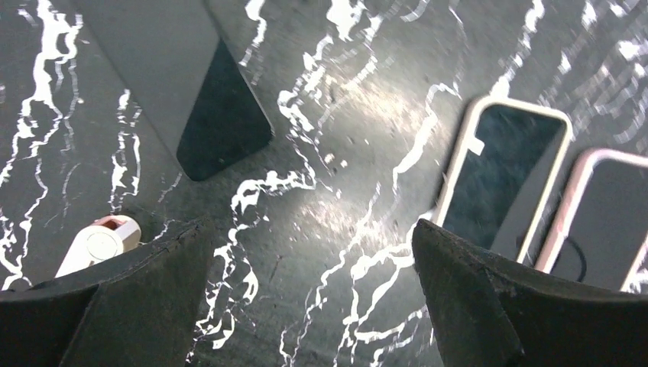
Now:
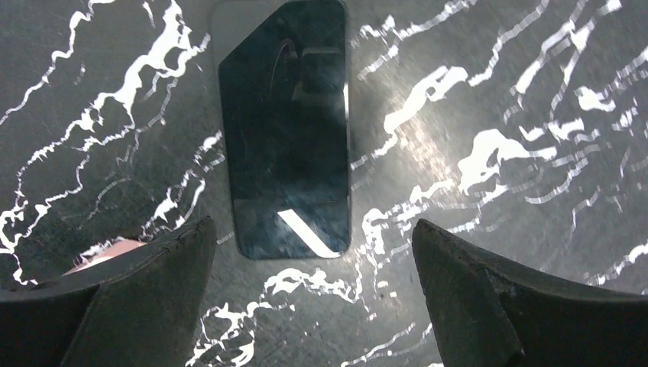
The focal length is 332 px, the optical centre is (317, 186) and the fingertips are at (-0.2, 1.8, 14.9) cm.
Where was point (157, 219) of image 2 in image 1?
[117, 189]
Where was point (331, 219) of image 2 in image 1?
[246, 117]
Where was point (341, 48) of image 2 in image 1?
out of view
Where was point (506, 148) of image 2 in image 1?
out of view
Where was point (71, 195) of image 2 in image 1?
[42, 200]
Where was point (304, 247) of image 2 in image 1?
[238, 149]
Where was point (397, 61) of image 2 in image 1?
out of view
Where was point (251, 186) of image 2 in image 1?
[170, 119]
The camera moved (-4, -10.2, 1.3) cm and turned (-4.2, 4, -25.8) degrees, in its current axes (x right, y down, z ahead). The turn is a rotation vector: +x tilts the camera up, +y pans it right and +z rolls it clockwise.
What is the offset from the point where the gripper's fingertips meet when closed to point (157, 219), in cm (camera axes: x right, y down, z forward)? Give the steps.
In image 1: (117, 189)
Lens distortion: small
Without the rotation = (117, 189) rotated by (4.2, -4, 25.8) degrees = (108, 67)
Parallax in y = 67 − 219 = -152 px
Pixels from centre = 67 − 186 = -119 px
Depth = (focal length × move down − pixels from centre × move ahead) ÷ parallax = (332 × (-10.2) − (-119) × 1.3) ÷ (-152) = (-3386.4 − (-154.7)) ÷ (-152) = -3231.7 ÷ (-152) = 21.3 cm
Right of the camera = (x − centre x) × depth ÷ focal length = (157 − 317) × 21.3 ÷ 332 = -10.3 cm
Down from the camera = (y − centre y) × depth ÷ focal length = (219 − 186) × 21.3 ÷ 332 = 2.1 cm
Offset = (right, down, depth) − fingertips = (-10.3, 2.1, 21.3) − (-0.2, 1.8, 14.9) = (-10.1, 0.3, 6.4) cm
Between the fingers? no
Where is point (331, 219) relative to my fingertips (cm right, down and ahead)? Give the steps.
In image 1: (246, 117)
Lens distortion: small
Without the rotation = (246, 117) rotated by (4.2, -4, 25.8) degrees = (265, 60)
Parallax in y = 60 − 219 = -159 px
Pixels from centre = 60 − 186 = -126 px
Depth = (focal length × move down − pixels from centre × move ahead) ÷ parallax = (332 × (-10.2) − (-126) × 1.3) ÷ (-159) = (-3386.4 − (-163.8)) ÷ (-159) = -3222.6 ÷ (-159) = 20.3 cm
Right of the camera = (x − centre x) × depth ÷ focal length = (331 − 317) × 20.3 ÷ 332 = 0.9 cm
Down from the camera = (y − centre y) × depth ÷ focal length = (219 − 186) × 20.3 ÷ 332 = 2.0 cm
Offset = (right, down, depth) − fingertips = (0.9, 2.0, 20.3) − (-0.2, 1.8, 14.9) = (1.1, 0.2, 5.4) cm
Between the fingers? no
